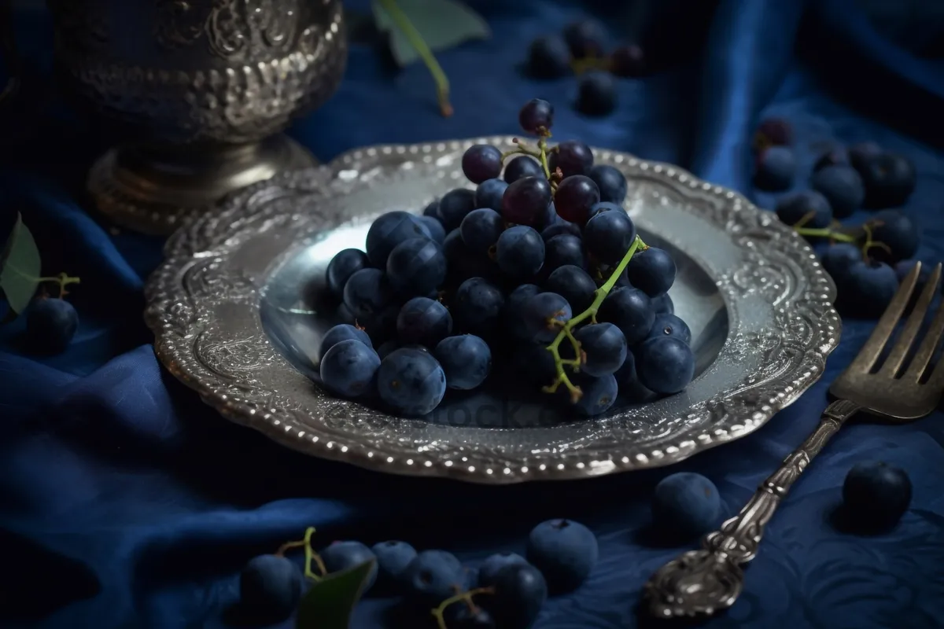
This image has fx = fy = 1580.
Looking at this photo, is point column 865, row 377 or the fork handle near column 735, row 535 farther from where the picture was taken? Answer: point column 865, row 377
Tell me the distance between the camera and the grape stem near column 581, row 318. Measure in centimeters. Number only. Answer: 48.0
How far away from the viewer does point column 77, row 417 sit? Measure in centimeters. Number only. Answer: 49.9
If you stretched a string from the fork handle near column 735, row 535 straight to the grape stem near column 581, row 318, how long would it be? Measure in centimeters. Number only. Answer: 7.9
Tell me whether point column 600, row 309 is closer to the camera than point column 118, row 97. Return a boolean. Answer: true
How far would I have to move to get from point column 600, row 309 to point column 77, row 417 in a straight line? Measure in centimeters. Number only. Answer: 17.0
Using depth, how far is point column 865, row 377 from point column 118, row 97? Measure in centimeters. Number only. Answer: 29.2
